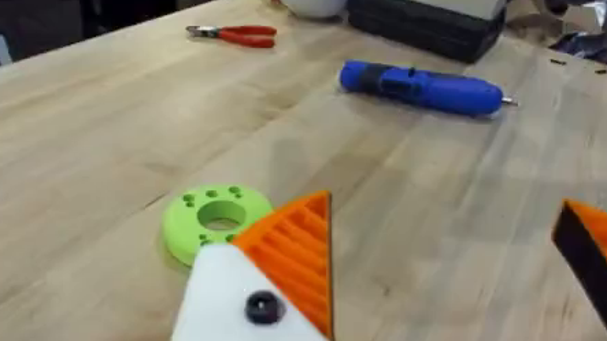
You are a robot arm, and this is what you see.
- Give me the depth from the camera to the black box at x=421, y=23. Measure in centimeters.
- Around 79.0 centimeters.
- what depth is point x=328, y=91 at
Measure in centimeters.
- Roughly 65.0 centimeters.
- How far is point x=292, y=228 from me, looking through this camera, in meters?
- About 0.155 meters from the camera.
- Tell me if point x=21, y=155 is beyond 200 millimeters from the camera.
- Yes.
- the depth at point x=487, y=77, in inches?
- The camera is 29.3 inches from point x=487, y=77.
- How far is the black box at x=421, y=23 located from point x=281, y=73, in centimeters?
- ~26.2 centimeters
